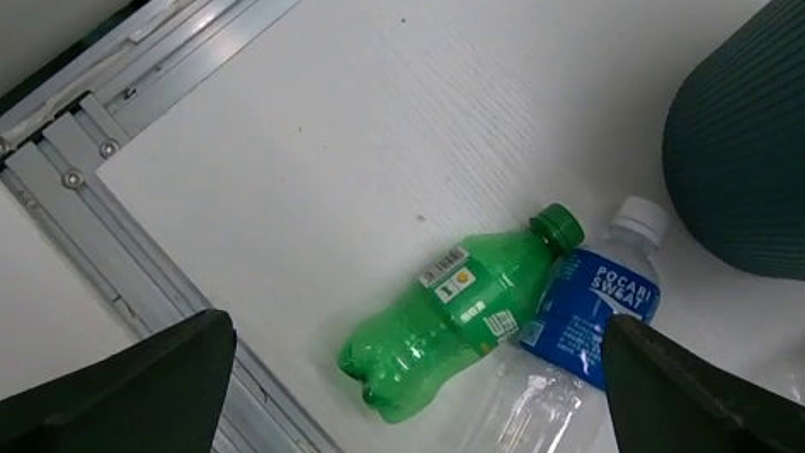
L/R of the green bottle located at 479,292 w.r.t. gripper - right
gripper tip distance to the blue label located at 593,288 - 24.8 cm
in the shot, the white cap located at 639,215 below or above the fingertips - above
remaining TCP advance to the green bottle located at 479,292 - 13.5 cm
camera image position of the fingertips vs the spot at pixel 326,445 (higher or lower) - higher
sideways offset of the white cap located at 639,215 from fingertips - 12.5 cm to the right
